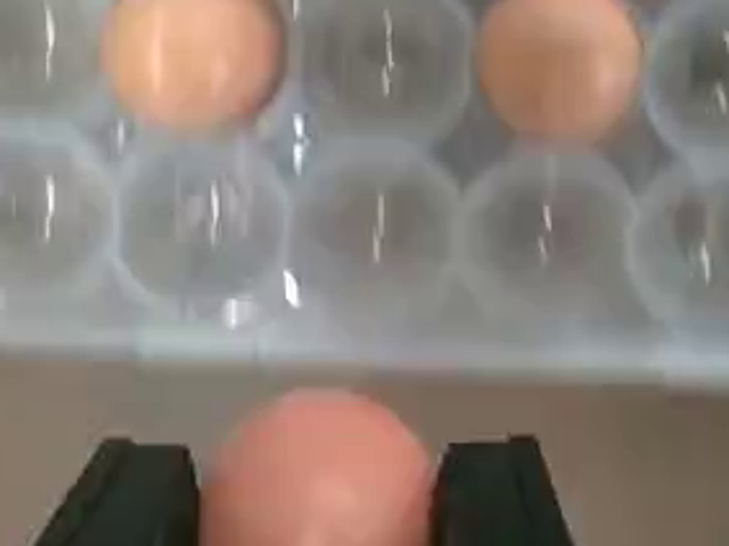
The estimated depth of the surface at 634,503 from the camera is 32.3 cm.
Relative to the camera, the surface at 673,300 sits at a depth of 27.9 cm.
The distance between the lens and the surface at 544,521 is 11.8 cm.
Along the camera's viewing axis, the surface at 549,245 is 27.8 cm out.
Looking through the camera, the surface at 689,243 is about 27.8 cm away.
